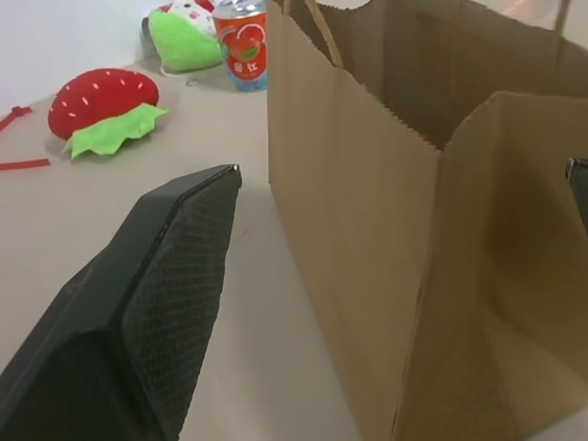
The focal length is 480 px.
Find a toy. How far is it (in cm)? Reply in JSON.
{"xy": [104, 108], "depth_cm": 41.4}
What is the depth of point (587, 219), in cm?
9.3
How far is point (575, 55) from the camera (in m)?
0.16
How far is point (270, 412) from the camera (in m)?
0.20
